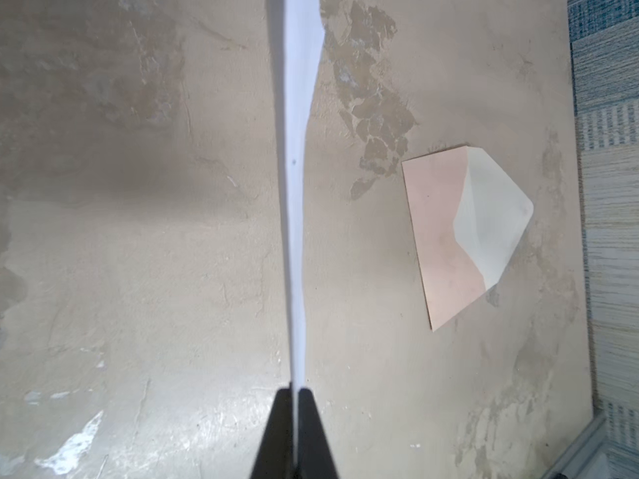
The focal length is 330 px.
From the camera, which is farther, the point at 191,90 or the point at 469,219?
the point at 469,219

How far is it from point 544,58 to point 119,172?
2.065ft

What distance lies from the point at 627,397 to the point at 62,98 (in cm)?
89.0

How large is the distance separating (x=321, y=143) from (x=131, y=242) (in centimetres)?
15.4

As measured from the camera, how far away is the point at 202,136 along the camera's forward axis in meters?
0.203

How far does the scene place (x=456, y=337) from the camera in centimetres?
37.6

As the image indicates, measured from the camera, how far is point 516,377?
462mm

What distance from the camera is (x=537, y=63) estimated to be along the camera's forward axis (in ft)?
1.708

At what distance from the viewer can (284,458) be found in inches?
2.79

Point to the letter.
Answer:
[297, 138]

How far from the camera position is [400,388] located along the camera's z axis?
1.051 feet

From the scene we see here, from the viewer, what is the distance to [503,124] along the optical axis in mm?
449

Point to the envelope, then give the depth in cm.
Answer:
(445, 239), 36.4 cm

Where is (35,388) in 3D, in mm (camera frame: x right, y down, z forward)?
(-139, 68, 156)

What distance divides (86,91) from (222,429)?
20.4cm

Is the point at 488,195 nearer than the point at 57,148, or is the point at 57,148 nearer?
the point at 57,148

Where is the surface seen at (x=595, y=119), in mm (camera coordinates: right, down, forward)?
(504, -208, 640)

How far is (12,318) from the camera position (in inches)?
5.89

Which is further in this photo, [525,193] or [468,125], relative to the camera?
[525,193]
